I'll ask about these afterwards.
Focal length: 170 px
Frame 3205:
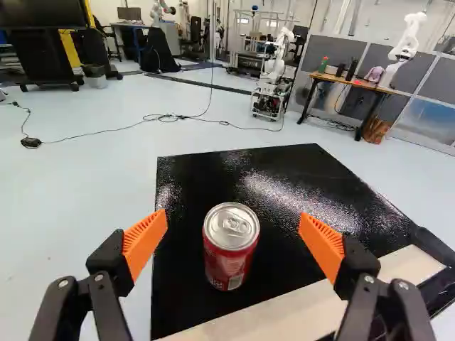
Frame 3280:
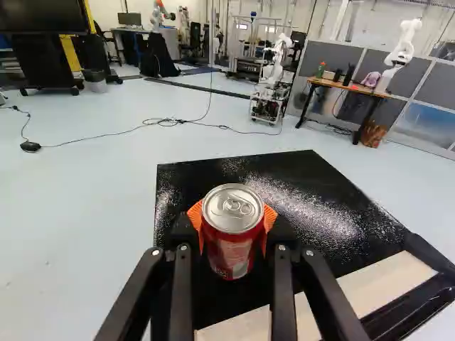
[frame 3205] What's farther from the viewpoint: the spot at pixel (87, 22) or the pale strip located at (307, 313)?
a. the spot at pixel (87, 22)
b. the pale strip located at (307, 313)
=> a
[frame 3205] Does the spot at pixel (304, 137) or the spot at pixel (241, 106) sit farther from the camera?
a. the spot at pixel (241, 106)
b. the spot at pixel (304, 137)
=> a
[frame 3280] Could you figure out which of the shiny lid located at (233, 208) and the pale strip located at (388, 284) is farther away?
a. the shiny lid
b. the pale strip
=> b
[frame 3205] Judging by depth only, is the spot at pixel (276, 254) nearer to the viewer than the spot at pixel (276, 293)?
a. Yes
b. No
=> b
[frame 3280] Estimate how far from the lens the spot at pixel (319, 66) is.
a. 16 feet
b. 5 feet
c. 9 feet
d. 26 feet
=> c
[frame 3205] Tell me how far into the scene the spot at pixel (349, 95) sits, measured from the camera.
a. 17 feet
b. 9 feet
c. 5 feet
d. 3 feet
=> b
